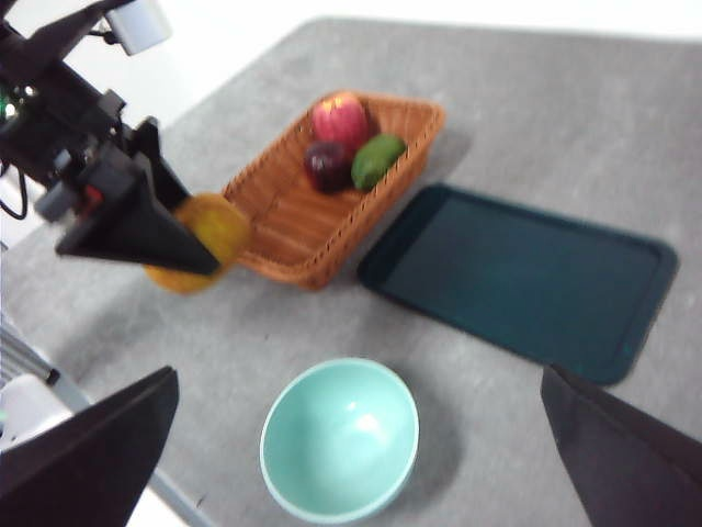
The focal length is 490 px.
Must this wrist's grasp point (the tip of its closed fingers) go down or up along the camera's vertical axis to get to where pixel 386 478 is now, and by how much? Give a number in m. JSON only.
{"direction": "down", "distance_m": 0.132}

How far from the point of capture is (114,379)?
0.522m

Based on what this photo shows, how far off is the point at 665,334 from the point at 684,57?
41.7 centimetres

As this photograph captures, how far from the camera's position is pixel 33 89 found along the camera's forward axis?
0.289 m

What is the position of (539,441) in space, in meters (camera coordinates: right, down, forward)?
(0.135, 0.136, 0.375)

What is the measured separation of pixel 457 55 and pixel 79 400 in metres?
0.686

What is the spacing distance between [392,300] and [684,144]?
0.355 meters

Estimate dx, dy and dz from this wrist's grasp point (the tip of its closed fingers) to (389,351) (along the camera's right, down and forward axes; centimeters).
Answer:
(2.7, 5.4, 33.6)

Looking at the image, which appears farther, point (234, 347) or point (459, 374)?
point (234, 347)

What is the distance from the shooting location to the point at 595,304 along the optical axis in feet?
1.411

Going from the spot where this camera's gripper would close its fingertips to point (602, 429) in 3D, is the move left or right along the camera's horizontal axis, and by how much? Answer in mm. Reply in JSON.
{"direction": "right", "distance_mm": 46}

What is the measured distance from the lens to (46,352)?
575mm

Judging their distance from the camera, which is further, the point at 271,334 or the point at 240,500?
the point at 271,334

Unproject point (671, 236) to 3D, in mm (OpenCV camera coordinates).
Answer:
(287, -24, 459)

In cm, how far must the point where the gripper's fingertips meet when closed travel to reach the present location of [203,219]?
26.2

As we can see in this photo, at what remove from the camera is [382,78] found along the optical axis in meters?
0.779

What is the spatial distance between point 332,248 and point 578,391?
0.381m

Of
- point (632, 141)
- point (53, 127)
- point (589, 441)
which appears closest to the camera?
point (589, 441)

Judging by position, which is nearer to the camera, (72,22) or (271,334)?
(72,22)

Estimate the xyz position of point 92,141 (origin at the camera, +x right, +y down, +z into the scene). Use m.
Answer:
(-0.164, -0.074, 0.304)

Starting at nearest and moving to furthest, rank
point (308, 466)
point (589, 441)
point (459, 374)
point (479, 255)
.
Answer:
point (589, 441)
point (308, 466)
point (459, 374)
point (479, 255)

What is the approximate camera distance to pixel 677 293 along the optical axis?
1.384 feet

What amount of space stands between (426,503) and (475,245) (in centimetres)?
25.0

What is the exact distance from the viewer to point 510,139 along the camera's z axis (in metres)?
0.605

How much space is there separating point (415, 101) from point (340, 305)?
0.266m

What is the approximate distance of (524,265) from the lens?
0.476 metres

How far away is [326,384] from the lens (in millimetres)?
408
